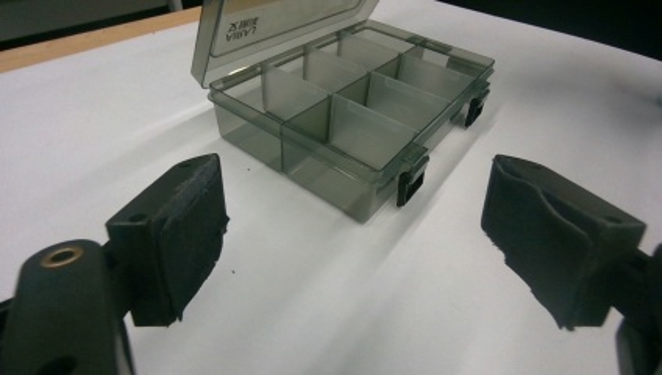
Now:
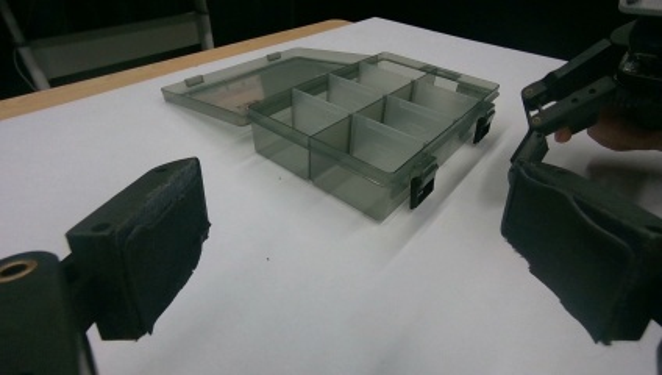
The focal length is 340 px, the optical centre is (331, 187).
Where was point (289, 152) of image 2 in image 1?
[259, 140]
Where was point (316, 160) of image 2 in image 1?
[289, 150]
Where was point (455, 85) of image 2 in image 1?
[445, 59]
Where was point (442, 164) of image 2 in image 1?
[432, 151]
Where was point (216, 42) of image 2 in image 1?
[185, 4]
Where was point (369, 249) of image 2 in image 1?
[351, 255]
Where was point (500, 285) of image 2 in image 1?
[497, 295]
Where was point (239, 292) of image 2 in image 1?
[199, 316]
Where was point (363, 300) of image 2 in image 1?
[344, 321]
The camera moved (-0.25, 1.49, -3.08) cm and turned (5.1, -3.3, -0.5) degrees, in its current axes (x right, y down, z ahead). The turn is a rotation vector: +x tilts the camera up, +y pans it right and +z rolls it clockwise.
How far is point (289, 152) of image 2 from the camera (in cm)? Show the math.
Match in image 1: (259, 140)
Lens distortion: small
Corrected for the turn = (259, 140) rotated by (-5.1, 3.3, 0.5) degrees = (280, 170)
Parallax in y = 170 - 152 = 18 px
Pixels from centre = 170 - 187 = -17 px
Depth = (focal length * move down - pixels from centre * move ahead) / parallax = (340 * 1.49 - (-17) * (-3.08)) / 18 = (506.6 - 52.36) / 18 = 454.24 / 18 = 25.2 cm
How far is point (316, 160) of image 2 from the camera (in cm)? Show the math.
Match in image 1: (289, 150)
Lens distortion: small
Corrected for the turn = (289, 150) rotated by (-5.1, 3.3, 0.5) degrees = (309, 180)
Parallax in y = 180 - 160 = 20 px
Pixels from centre = 180 - 187 = -7 px
Depth = (focal length * move down - pixels from centre * move ahead) / parallax = (340 * 1.49 - (-7) * (-3.08)) / 20 = (506.6 - 21.56) / 20 = 485.04 / 20 = 24.3 cm
